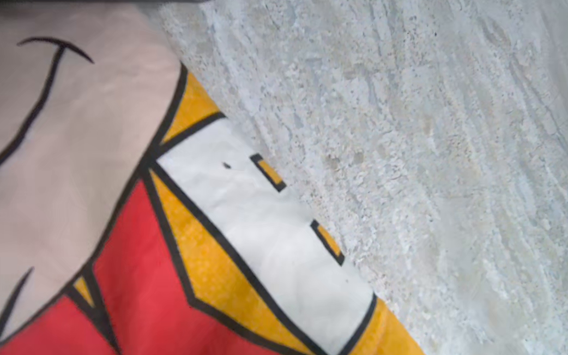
closer one (point column 260, row 167, point column 497, row 49): Point column 260, row 167
point column 288, row 233 z-depth: 11 centimetres
nearer item, point column 453, row 304 vs the printed cloth at column 187, row 287: The printed cloth at column 187, row 287
point column 212, row 39 depth from viewpoint: 15 centimetres
point column 64, row 293 camera range: 9 centimetres
distance between point column 497, row 49 and the printed cloth at column 187, row 287: 22 centimetres
camera range to point column 30, row 107: 10 centimetres
